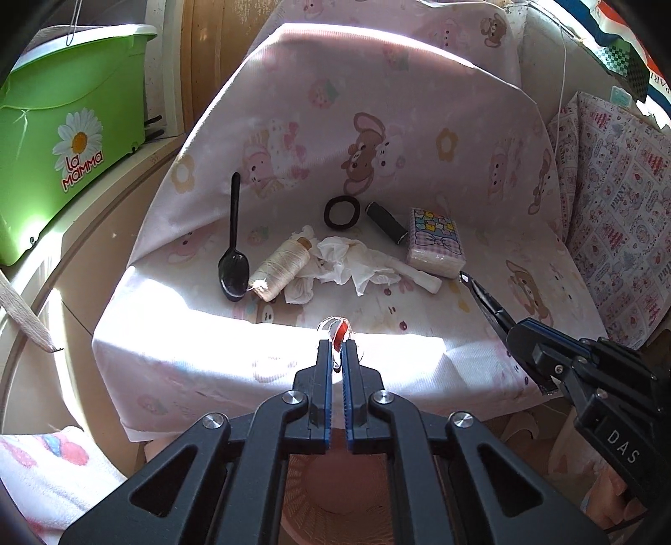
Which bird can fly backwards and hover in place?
the hummingbird

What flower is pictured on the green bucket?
a white daisy

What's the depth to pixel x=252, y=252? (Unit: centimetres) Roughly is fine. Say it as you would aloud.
Twenty-two centimetres.

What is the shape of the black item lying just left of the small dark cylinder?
It is a round ring with an open middle.

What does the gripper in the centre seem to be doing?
picking up or holding a small item

